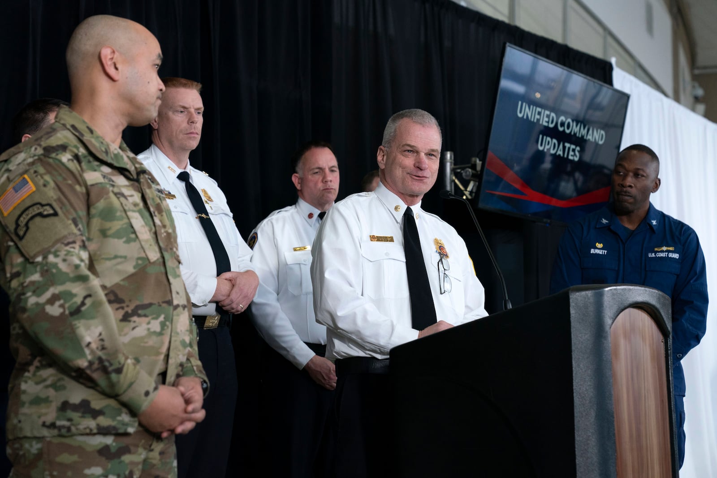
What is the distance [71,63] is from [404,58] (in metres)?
3.25

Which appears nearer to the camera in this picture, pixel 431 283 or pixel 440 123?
pixel 431 283

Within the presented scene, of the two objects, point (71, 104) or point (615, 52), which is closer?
point (71, 104)

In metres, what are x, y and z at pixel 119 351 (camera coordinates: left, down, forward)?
(0.43, 0.20, 1.30)

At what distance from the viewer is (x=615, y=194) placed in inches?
139

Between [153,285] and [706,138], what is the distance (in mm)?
6675

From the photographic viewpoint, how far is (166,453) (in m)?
1.47

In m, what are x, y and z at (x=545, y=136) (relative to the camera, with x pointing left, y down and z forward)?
(-1.18, -0.64, 4.56)

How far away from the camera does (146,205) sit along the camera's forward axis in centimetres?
154

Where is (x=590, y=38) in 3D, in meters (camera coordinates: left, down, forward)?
(-2.21, -1.91, 6.89)

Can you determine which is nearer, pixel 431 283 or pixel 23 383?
pixel 23 383

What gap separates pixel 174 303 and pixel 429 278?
1.00 metres

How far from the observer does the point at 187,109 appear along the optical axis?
2670 mm

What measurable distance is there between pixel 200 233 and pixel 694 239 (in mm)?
2295

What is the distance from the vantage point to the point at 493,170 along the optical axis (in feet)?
13.8

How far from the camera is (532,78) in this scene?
4.36 metres

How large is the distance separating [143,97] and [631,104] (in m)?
5.23

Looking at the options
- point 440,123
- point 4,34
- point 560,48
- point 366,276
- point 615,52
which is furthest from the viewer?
point 615,52

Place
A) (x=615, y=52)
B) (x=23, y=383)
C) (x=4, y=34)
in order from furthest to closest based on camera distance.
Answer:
(x=615, y=52)
(x=4, y=34)
(x=23, y=383)

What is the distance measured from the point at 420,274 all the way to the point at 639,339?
2.80 ft

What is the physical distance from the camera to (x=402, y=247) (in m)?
2.29

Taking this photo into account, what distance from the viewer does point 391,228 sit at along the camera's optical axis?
2.33 meters

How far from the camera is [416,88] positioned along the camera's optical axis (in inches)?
184
